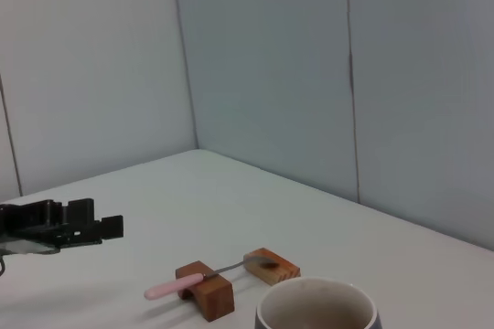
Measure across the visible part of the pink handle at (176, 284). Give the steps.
True span ≈ 5.8 cm
Opposite edges: (145, 296), (203, 275)
Span in pixels = √((203 − 145)² + (296 − 275)²) = 62 px
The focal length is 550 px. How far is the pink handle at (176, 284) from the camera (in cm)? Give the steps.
Depth = focal length × true span ÷ span in pixels = 550 × 5.8 ÷ 62 = 51.5 cm
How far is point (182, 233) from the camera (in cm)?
70.5
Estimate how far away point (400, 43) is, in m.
0.626
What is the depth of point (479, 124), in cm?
56.8
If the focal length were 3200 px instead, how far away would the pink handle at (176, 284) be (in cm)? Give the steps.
Depth = focal length × true span ÷ span in pixels = 3200 × 5.8 ÷ 62 = 299.4 cm
